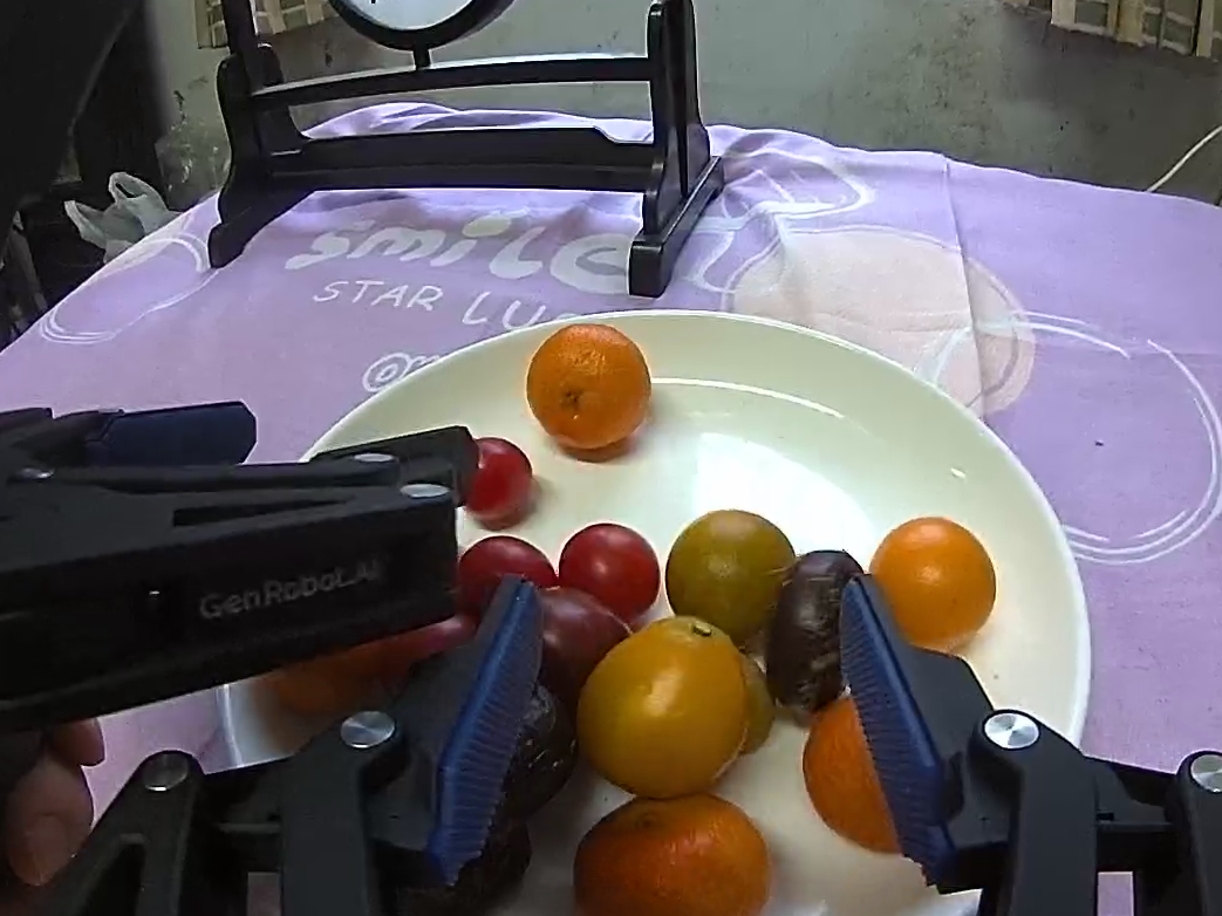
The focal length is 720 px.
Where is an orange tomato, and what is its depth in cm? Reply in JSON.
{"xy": [933, 571], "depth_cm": 18.6}
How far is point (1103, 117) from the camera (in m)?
0.837
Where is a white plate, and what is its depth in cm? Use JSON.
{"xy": [783, 422], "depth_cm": 27.3}
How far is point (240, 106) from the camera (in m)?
0.432
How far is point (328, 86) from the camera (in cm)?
42.0
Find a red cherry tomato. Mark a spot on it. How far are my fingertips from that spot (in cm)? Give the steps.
Where the fingertips would meet: at (698, 607), depth ≈ 12.9 cm
Red cherry tomato: at (607, 560), depth ≈ 20.0 cm
Forward = object depth - fingertip depth = 20.0 - 12.9 = 7.1 cm
Right of the fingertips ≈ -2.5 cm
Down from the fingertips ≈ 0.6 cm
Distance = sqrt(forward^2 + right^2 + down^2) = sqrt(7.1^2 + (-2.5)^2 + 0.6^2) = 7.6 cm
